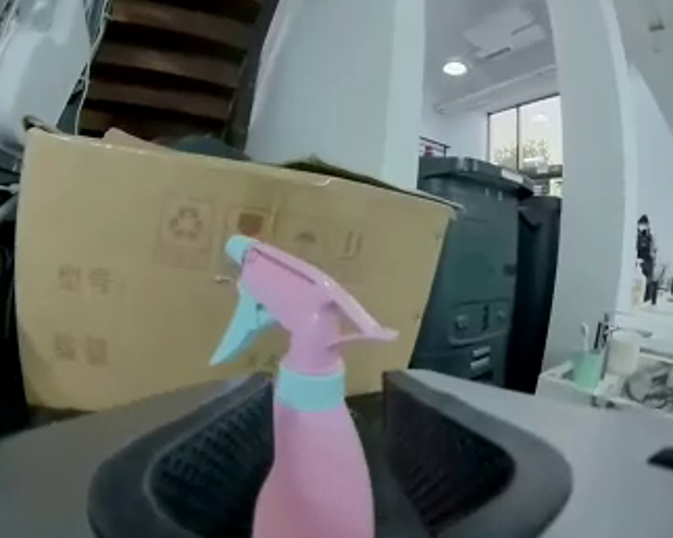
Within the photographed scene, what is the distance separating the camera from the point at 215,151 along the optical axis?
1094mm

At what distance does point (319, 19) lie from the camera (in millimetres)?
1039

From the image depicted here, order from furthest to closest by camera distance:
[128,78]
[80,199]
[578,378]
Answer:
1. [128,78]
2. [578,378]
3. [80,199]

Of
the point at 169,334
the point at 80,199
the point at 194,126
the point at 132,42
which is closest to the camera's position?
the point at 80,199

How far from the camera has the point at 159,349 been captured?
297 mm

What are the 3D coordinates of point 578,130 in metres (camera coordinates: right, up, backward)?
(0.931, 0.502, -0.955)

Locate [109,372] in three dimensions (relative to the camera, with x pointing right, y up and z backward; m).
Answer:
(-0.233, -0.113, -0.282)

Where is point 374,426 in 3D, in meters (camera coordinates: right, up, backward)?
(0.038, -0.161, -0.309)

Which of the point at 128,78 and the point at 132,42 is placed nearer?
the point at 132,42

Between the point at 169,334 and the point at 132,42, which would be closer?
the point at 169,334

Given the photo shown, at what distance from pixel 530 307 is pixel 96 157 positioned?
1.55m

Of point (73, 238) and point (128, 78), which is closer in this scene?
point (73, 238)

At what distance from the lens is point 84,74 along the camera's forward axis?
64.9 cm

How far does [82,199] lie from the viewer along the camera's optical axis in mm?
234

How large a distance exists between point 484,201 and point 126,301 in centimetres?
99.4

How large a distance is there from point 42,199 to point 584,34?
166.3cm

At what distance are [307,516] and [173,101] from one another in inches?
89.90

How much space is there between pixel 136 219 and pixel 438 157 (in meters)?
0.84

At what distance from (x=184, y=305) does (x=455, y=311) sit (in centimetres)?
80.7

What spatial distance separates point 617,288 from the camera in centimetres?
86.7

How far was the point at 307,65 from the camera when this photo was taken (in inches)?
44.29

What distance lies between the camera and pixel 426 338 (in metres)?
0.91

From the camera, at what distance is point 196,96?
5.918 feet
